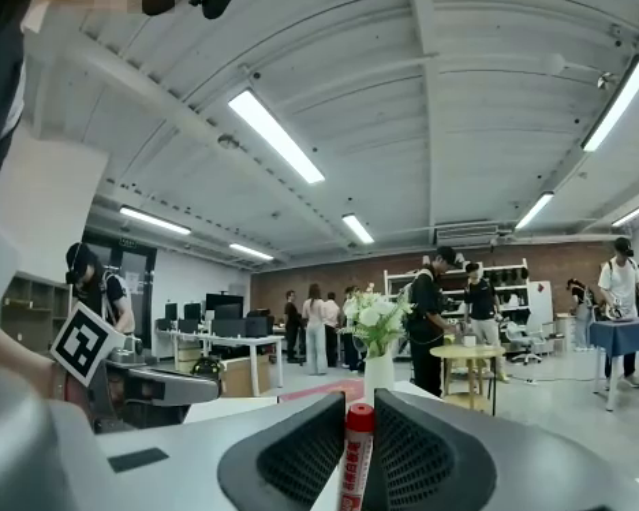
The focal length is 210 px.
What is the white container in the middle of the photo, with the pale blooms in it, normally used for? Holding cut flowers
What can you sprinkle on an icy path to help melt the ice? Salt
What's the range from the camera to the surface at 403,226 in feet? 13.5 feet
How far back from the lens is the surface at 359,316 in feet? 1.3 feet
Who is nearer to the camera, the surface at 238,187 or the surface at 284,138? the surface at 284,138
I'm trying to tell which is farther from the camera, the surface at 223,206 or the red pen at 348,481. the surface at 223,206
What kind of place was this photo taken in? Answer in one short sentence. It was taken in a large indoor workspace with desks, tables and several people.
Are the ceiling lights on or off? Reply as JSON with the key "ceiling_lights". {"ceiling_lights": "on"}
